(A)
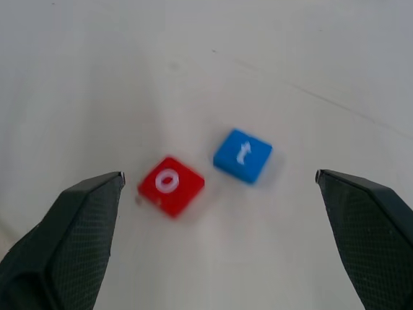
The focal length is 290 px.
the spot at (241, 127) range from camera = 223 millimetres.
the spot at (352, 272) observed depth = 81 millimetres.
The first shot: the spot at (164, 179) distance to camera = 193 millimetres.
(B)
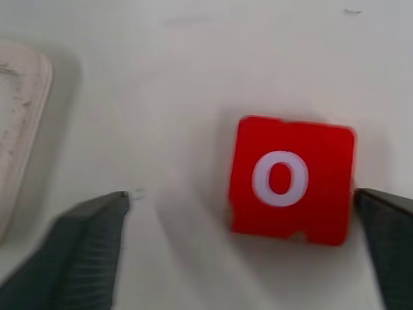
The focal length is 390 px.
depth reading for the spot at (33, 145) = 116 millimetres.
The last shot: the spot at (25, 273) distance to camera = 64 millimetres.
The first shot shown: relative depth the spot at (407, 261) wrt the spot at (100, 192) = -22 millimetres.
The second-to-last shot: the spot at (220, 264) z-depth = 168 millimetres.
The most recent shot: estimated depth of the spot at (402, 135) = 109 millimetres.
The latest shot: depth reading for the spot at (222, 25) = 121 millimetres.
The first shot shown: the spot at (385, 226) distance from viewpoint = 66 millimetres.
